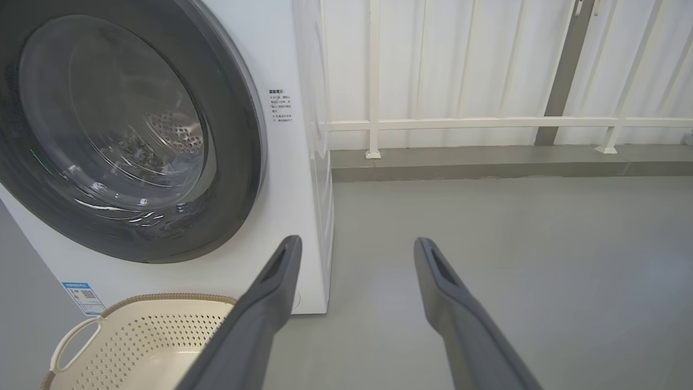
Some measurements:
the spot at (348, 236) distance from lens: 928 millimetres
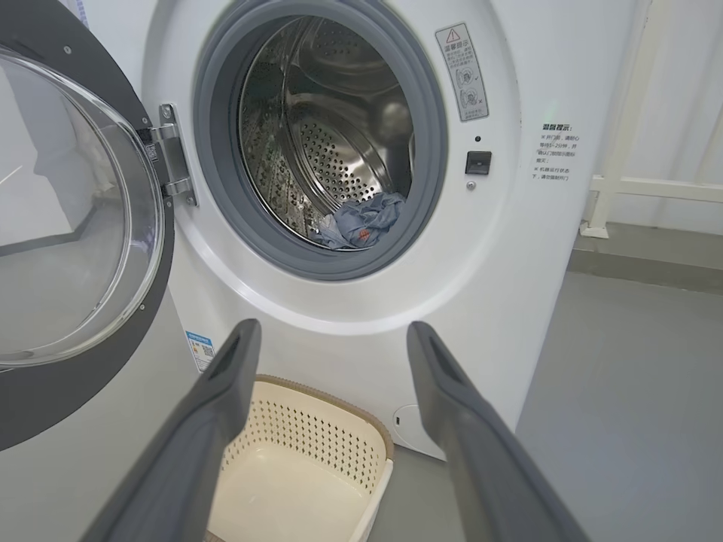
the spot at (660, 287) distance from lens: 1060 millimetres
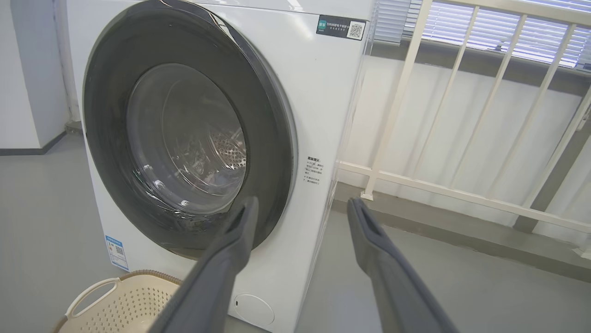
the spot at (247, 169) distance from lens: 394 millimetres
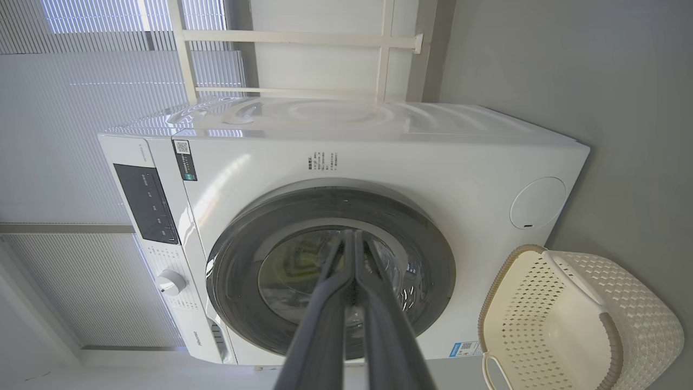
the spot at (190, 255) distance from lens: 487 millimetres
